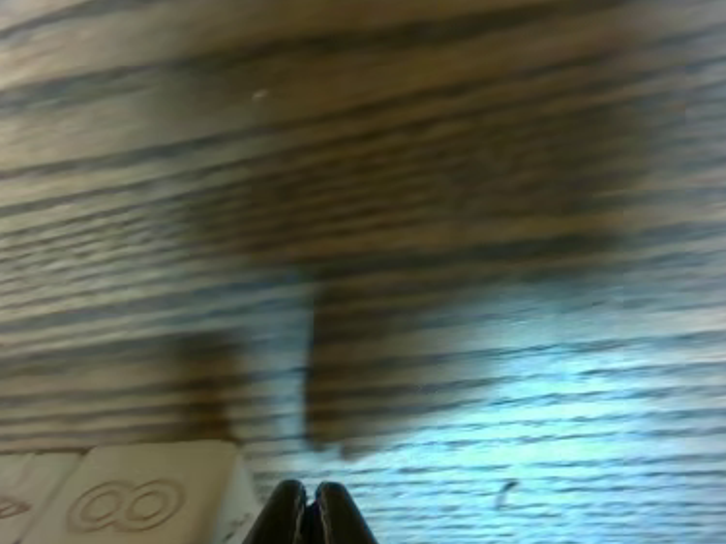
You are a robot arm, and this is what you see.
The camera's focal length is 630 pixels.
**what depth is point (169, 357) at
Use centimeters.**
Point (169, 357) sits about 9.9 cm away.

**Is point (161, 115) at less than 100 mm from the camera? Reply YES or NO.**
YES

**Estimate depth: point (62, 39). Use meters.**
Looks like 0.080 m.

